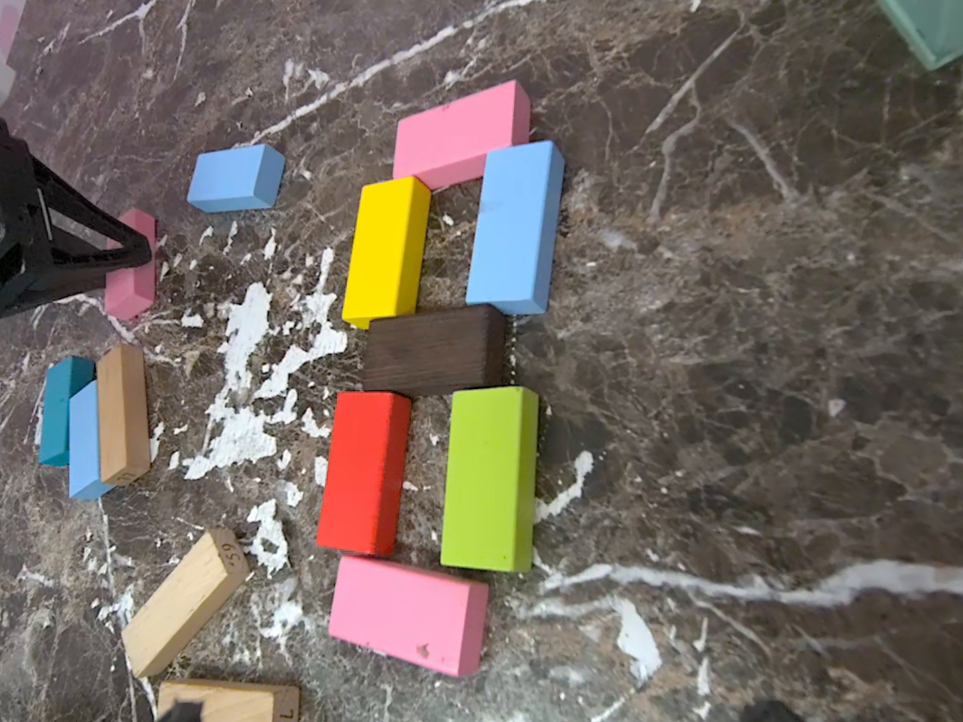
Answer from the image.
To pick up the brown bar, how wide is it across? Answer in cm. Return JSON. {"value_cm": 3.2}
